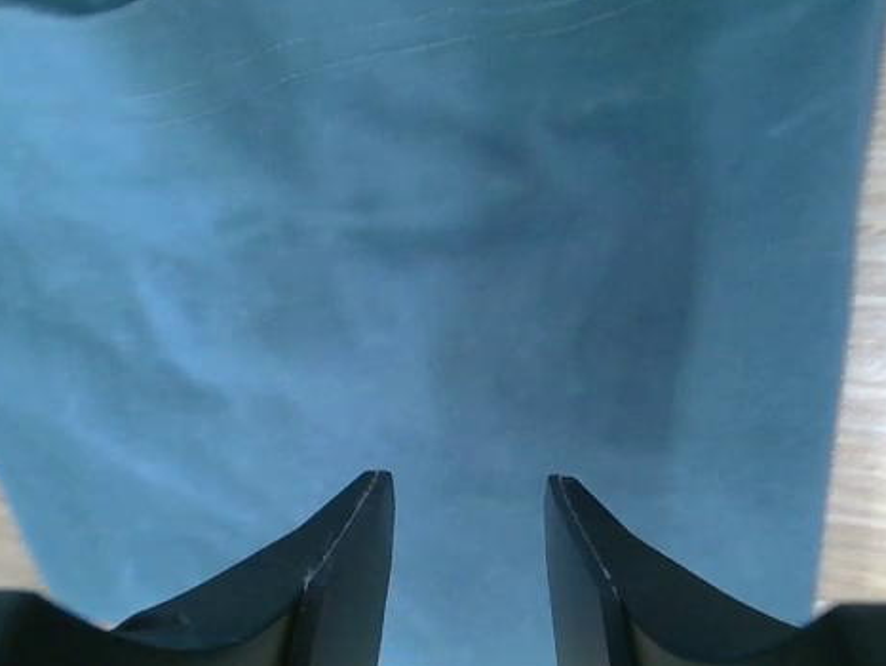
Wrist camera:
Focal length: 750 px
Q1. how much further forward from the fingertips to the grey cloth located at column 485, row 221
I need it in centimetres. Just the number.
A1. 5.1

